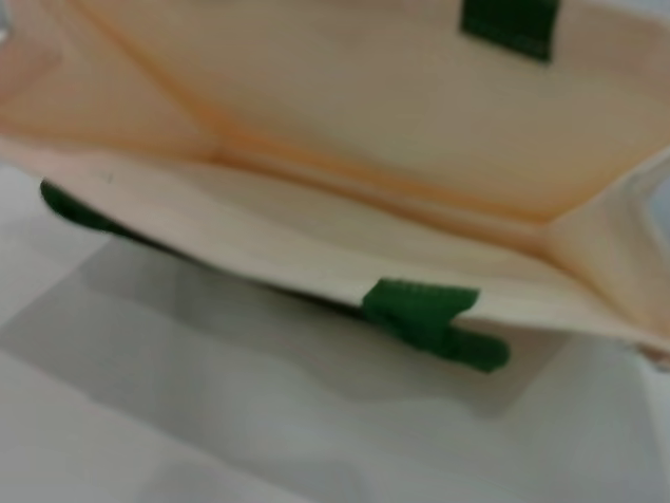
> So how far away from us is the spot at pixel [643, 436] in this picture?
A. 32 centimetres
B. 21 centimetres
A.
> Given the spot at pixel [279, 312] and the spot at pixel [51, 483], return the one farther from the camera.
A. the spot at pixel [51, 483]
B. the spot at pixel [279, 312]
B.
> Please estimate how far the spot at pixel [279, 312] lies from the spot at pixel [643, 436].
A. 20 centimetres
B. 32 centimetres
A.
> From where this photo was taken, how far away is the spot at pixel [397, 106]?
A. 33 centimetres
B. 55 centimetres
A.
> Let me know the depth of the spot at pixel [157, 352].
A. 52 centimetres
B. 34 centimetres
B.
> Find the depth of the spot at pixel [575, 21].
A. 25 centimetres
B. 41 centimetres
A.
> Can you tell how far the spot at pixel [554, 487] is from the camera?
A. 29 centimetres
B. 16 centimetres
A.
